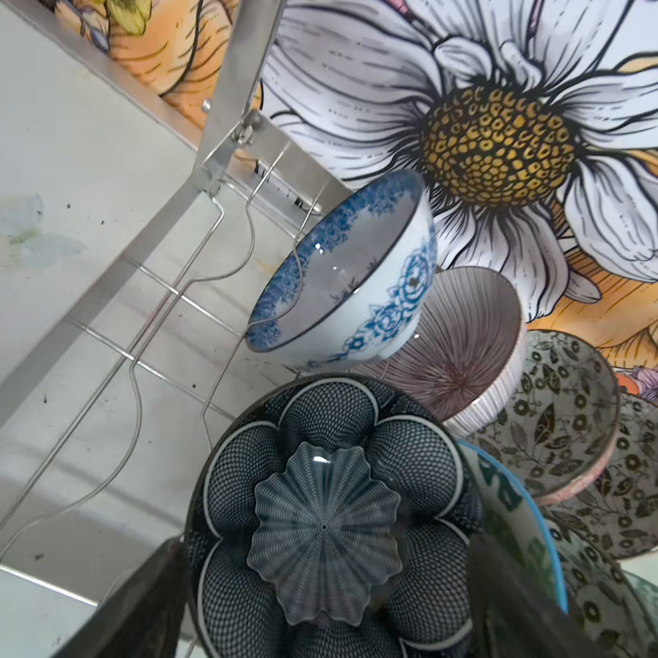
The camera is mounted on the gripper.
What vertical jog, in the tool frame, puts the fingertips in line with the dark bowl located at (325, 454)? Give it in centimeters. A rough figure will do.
The gripper should go 3 cm down.

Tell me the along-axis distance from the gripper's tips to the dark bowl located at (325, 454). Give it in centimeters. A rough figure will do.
7 cm from the fingertips.

